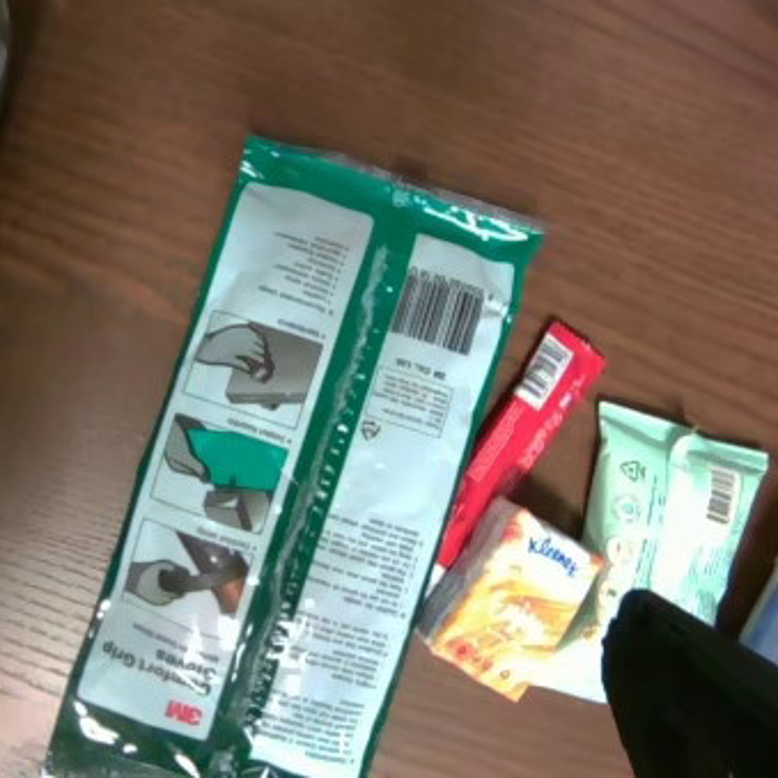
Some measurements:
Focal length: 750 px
Question: Is the green packet at 237,666 positioned to the left or right of the gripper in this frame?
Answer: Left

Question: Determine, in the wrist camera frame, whether the TCP must shift up or down to point straight at the green packet at 237,666.
Answer: Down

Question: Along the approach direction, how far must the gripper still advance to reach the green packet at 237,666? Roughly is fine. Write numbers in words.
Answer: Sixteen centimetres

